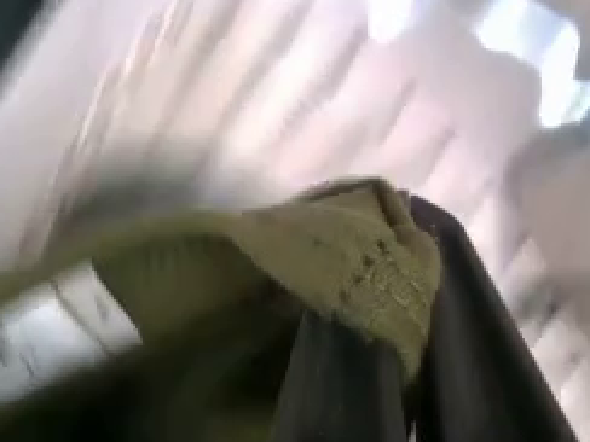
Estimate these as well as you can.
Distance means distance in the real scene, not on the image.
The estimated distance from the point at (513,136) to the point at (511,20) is 7.5 inches.
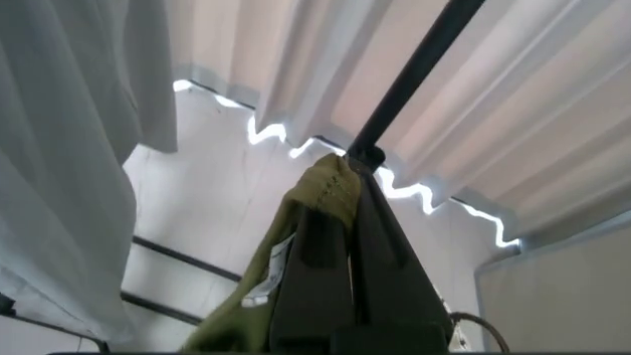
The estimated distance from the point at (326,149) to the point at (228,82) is 17.8 inches.
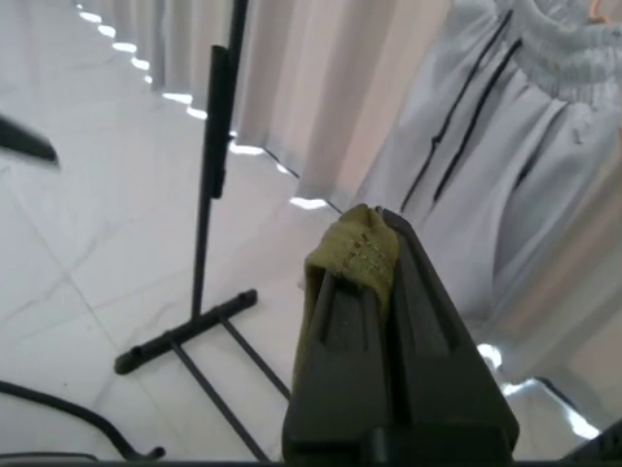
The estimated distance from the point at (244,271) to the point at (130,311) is 13.5 inches.
